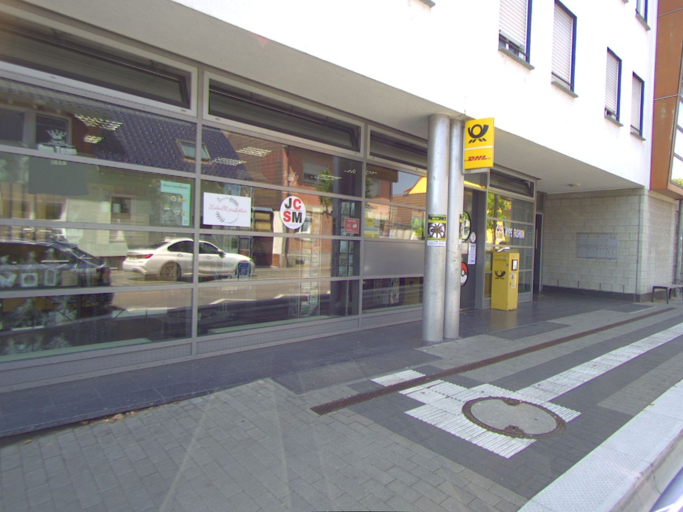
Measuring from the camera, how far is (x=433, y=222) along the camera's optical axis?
5713 mm

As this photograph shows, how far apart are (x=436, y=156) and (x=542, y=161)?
416 cm

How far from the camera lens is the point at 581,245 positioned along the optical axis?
40.2ft

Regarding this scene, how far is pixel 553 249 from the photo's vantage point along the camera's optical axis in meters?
13.1

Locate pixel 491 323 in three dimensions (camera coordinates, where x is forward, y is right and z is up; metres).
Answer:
(9.06, 3.26, -1.41)

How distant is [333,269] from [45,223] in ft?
13.7

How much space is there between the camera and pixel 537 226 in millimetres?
12960

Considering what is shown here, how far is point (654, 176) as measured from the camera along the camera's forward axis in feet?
36.0

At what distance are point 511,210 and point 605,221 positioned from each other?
9.09 ft

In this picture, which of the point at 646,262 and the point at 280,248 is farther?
the point at 280,248

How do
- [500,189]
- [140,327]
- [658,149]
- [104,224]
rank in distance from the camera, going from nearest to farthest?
[104,224] < [140,327] < [500,189] < [658,149]

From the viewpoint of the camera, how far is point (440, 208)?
225 inches

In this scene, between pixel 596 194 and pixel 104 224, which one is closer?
pixel 104 224

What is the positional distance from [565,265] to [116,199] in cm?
1228

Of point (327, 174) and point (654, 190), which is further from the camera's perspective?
point (654, 190)

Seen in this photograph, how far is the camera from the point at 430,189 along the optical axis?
5778 mm

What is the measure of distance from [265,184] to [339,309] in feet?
9.52

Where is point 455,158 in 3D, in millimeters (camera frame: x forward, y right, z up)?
(5955, 1628, 1334)

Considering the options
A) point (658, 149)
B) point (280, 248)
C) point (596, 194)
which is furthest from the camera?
point (280, 248)

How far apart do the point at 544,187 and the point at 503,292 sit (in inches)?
194

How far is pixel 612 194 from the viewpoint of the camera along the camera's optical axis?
11570mm

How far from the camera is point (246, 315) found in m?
7.48

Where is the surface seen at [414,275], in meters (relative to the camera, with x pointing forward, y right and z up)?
(7.12, 1.23, -0.31)
